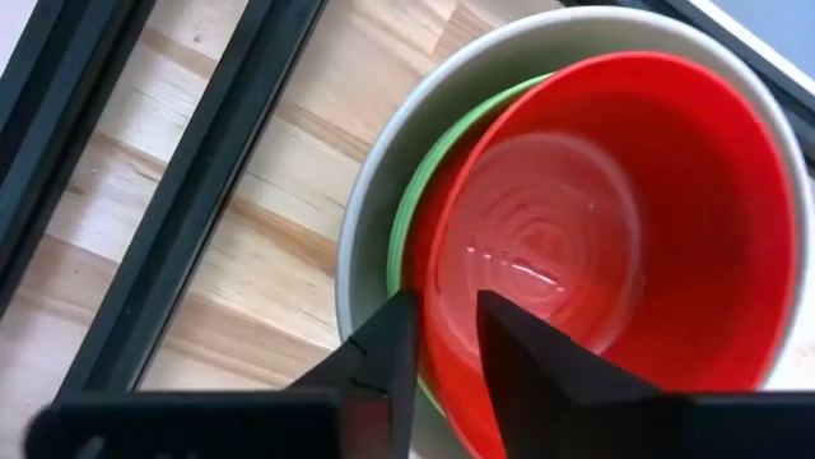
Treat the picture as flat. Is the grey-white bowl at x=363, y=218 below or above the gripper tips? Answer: In the picture, the grey-white bowl at x=363, y=218 is above the gripper tips.
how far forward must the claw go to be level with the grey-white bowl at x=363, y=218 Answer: Estimated 9 millimeters.
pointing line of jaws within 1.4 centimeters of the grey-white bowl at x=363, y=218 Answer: no
